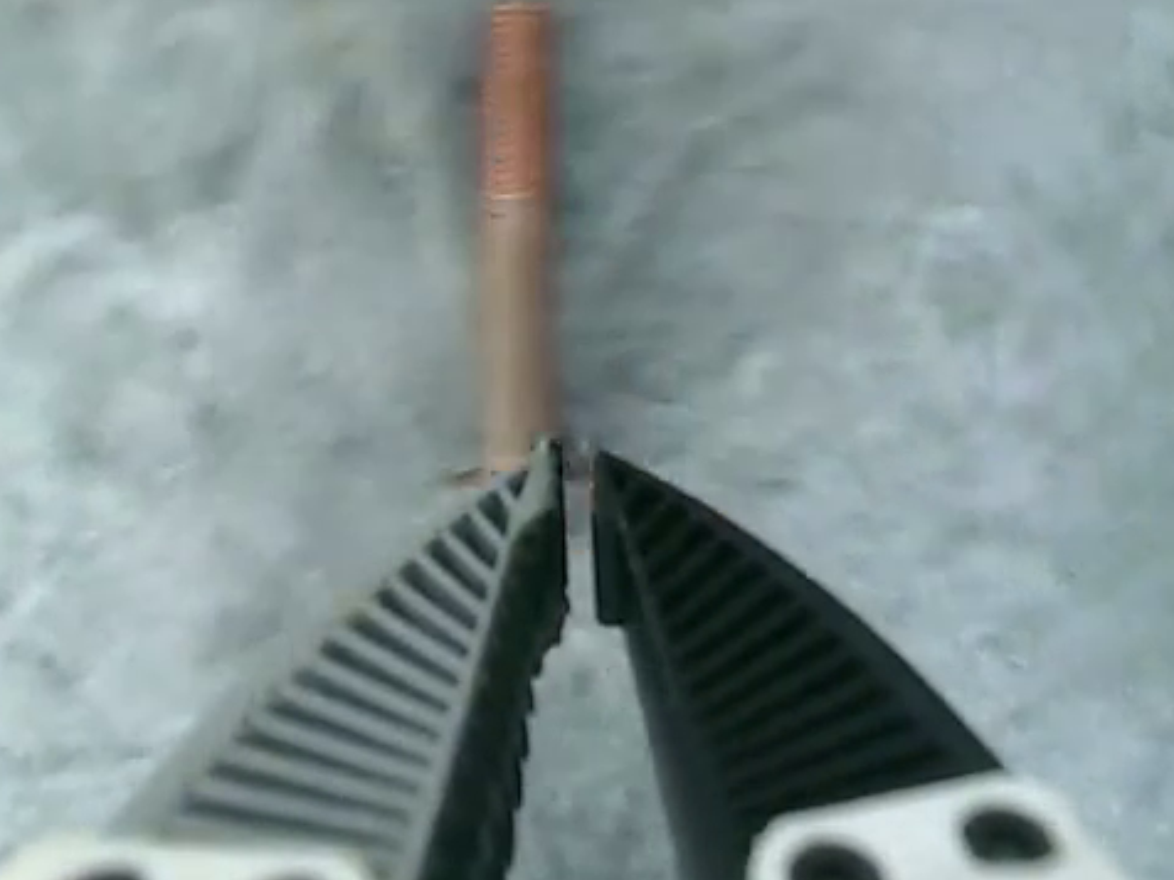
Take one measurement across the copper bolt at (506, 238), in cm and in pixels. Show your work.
Actual size ≈ 1.0 cm
Endpoints: (479, 239), (553, 238)
Size in pixels = √((553 - 479)² + (239 - 238)²) = 74 px
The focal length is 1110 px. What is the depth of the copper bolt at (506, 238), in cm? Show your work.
Distance = focal length × actual size / size in pixels = 1110 × 1.0 / 74 = 15.0 cm
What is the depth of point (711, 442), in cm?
15.8
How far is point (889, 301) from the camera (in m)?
0.15
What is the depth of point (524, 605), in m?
0.11
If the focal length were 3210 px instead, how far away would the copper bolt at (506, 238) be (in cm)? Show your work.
Distance = focal length × actual size / size in pixels = 3210 × 1.0 / 74 = 43.4 cm
